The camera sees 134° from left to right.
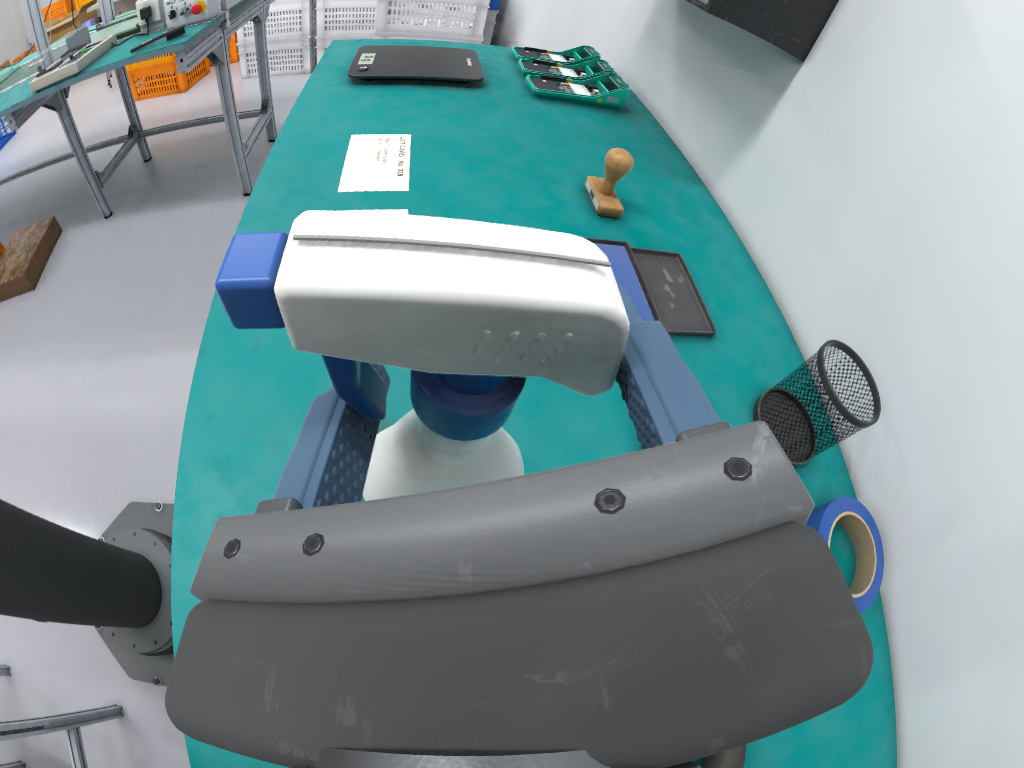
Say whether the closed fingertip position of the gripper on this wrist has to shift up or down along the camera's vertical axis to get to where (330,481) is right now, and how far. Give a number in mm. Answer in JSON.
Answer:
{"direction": "down", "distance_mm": 42}

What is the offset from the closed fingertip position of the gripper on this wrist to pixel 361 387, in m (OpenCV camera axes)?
(-0.032, 0.018, -0.037)

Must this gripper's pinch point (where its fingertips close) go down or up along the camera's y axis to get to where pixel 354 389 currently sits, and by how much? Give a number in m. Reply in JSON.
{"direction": "down", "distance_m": 0.019}

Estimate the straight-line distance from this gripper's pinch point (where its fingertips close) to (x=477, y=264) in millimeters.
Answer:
71

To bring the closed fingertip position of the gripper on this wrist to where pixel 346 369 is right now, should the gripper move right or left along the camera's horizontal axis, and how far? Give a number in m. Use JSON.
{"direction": "left", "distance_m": 0.032}

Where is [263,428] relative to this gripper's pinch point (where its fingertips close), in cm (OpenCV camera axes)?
(-16.6, 4.9, 12.1)

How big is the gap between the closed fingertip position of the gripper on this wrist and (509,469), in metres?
0.063

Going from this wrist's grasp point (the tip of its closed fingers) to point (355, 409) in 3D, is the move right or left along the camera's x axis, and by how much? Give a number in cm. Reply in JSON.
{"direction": "left", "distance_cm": 3.7}

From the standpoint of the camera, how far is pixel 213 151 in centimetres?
149.7

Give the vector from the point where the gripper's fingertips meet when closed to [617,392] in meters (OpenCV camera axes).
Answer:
(0.096, 0.024, 0.196)

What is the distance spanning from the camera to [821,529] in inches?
11.64

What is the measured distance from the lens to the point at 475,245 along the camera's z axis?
0.083 meters

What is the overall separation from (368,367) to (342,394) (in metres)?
0.013

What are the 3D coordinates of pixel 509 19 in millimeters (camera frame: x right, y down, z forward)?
(-12, -1792, 1623)

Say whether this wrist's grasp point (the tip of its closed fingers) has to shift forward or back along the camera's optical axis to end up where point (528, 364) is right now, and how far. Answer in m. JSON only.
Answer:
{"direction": "back", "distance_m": 0.051}

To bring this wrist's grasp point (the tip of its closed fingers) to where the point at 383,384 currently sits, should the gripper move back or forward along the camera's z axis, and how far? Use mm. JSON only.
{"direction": "back", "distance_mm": 19}

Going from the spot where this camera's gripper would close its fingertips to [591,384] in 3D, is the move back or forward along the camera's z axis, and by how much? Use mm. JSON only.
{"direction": "back", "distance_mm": 37}

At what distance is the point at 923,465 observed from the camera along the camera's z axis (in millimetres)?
280

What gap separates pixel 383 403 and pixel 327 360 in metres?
0.035
